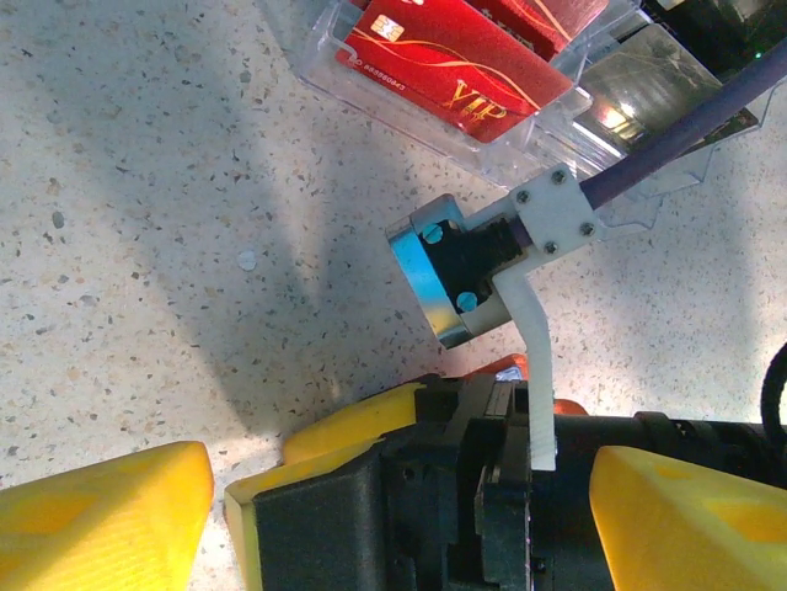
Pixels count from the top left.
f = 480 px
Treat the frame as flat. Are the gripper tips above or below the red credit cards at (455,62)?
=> below
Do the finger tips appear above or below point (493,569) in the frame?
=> above
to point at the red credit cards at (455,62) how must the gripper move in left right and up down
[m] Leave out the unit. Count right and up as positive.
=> (+0.021, +0.069)
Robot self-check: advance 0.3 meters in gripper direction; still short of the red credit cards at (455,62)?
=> no
